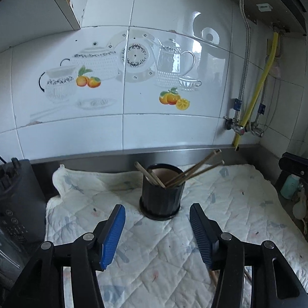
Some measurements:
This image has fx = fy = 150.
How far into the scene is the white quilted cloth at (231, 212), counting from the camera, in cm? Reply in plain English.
Looking through the camera, the white quilted cloth at (231, 212) is about 39 centimetres away.
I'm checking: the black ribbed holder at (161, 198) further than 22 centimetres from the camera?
Yes.
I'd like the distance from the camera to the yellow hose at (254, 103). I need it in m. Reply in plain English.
Measured from the camera, the yellow hose at (254, 103) is 0.46 metres away.
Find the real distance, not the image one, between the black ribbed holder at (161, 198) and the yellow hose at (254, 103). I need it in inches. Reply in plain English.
The estimated distance from the yellow hose at (254, 103) to the black ribbed holder at (161, 198) is 19 inches.
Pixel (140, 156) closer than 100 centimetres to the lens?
Yes.
